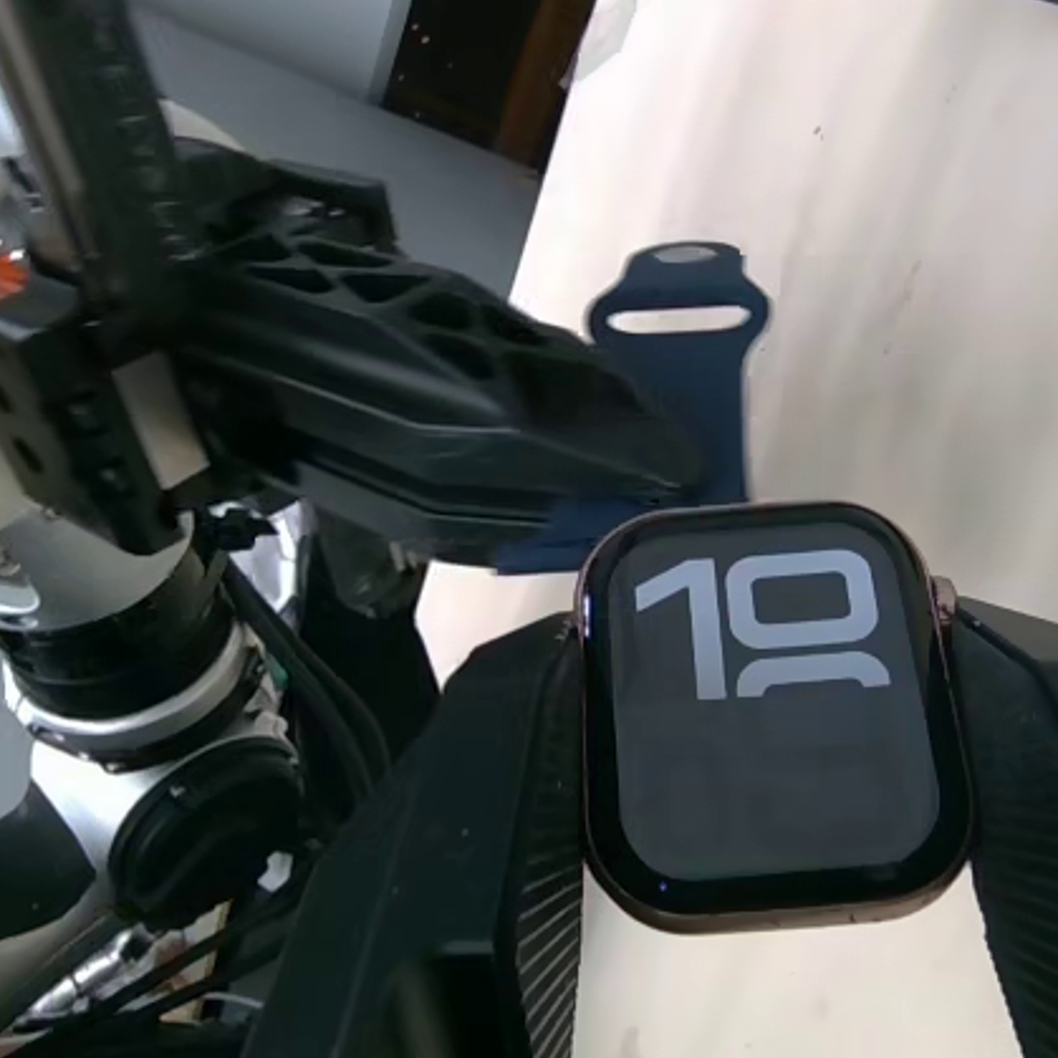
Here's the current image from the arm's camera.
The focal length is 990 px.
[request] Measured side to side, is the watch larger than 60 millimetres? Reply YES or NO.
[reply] NO
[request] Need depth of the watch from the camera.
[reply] I'd say 88 millimetres.
